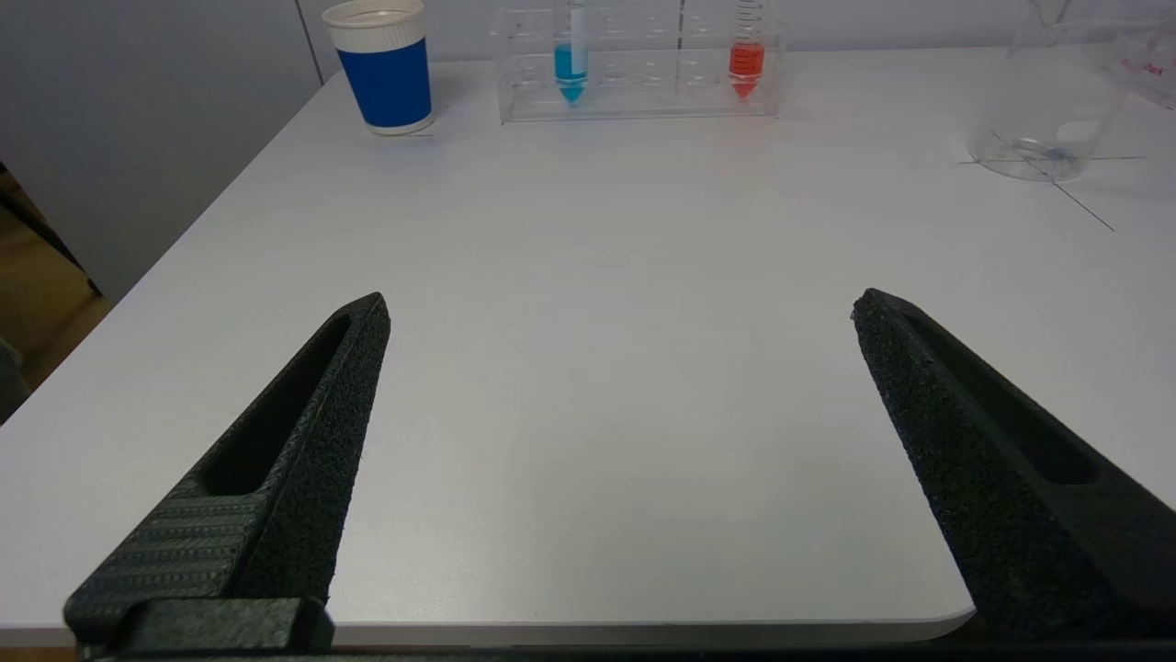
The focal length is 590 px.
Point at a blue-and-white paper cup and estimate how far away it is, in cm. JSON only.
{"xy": [401, 107], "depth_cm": 48.5}
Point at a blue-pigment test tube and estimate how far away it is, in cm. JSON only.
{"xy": [573, 61], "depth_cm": 50.2}
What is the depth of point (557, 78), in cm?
51.5
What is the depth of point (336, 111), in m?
0.554
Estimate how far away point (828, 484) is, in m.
0.240
